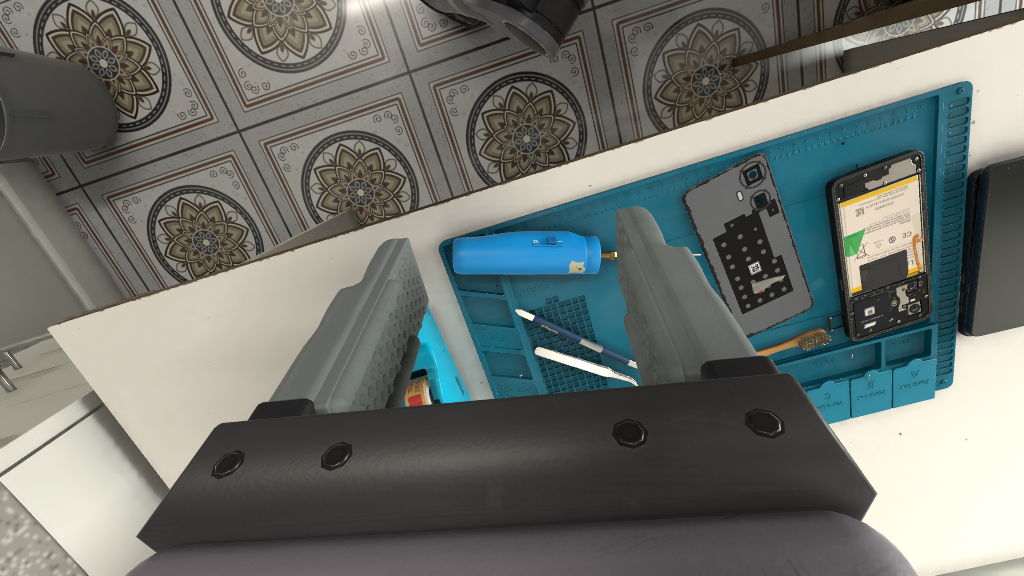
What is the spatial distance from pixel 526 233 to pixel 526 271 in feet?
0.104

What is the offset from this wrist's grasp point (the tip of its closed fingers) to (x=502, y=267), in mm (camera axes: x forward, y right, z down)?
(198, -9, -6)

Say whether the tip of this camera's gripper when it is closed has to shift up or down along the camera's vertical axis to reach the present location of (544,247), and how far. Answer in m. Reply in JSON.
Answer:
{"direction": "up", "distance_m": 0.022}

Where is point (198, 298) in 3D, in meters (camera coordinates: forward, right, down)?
(0.395, -0.290, 0.010)

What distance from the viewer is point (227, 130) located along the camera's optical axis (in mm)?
1042

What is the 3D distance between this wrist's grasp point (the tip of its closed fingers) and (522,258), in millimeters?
196

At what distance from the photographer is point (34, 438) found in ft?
1.301

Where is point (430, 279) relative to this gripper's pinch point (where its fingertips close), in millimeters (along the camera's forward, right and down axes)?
(239, -76, 3)

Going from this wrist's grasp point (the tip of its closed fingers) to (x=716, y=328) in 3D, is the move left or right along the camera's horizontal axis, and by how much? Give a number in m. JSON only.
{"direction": "right", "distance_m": 0.040}

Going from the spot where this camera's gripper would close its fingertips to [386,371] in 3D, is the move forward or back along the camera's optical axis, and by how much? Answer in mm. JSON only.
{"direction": "back", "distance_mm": 35}

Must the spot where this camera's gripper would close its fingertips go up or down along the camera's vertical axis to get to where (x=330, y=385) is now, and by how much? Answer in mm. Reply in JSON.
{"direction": "down", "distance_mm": 32}

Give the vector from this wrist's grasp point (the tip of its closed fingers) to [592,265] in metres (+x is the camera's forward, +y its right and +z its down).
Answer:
(0.201, 0.065, -0.008)

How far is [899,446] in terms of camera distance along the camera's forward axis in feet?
1.531

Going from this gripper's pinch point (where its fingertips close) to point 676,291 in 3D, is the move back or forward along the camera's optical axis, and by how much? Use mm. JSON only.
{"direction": "back", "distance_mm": 54}

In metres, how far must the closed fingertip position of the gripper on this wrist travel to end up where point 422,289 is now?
0.036

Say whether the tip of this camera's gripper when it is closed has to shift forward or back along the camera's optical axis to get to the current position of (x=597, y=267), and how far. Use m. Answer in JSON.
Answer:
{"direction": "forward", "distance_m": 0.203}

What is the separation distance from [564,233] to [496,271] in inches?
2.57

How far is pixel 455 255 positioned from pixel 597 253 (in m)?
0.116

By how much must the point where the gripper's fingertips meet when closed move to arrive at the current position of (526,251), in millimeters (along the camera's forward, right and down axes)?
(195, 11, -19)

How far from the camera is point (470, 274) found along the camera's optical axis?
38.9 cm
